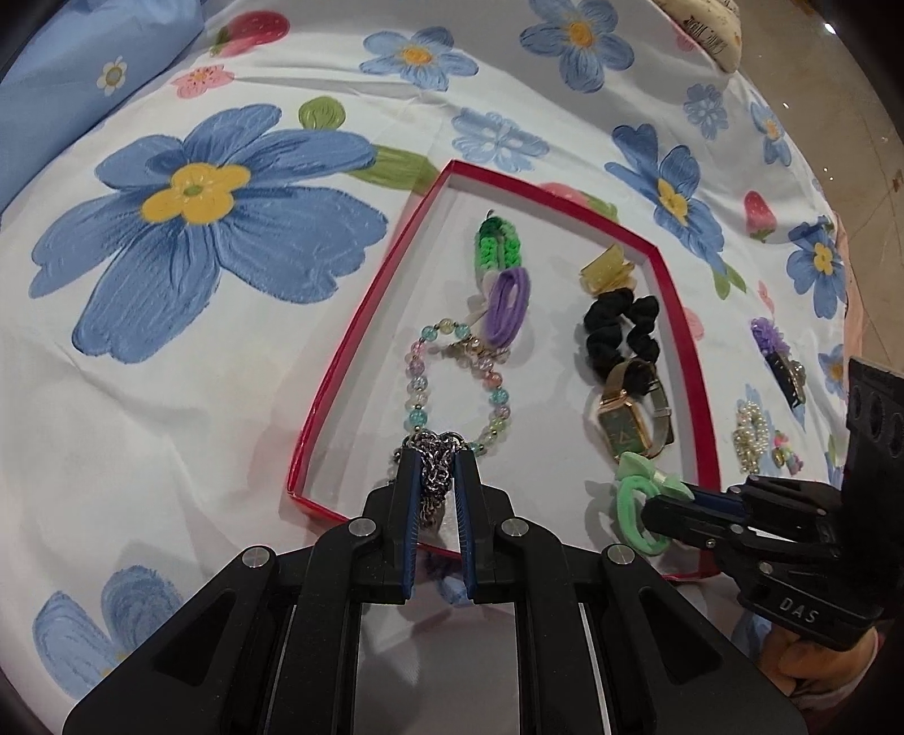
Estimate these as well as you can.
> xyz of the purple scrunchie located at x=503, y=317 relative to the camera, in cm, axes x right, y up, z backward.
3.6, 2.9, -18.4
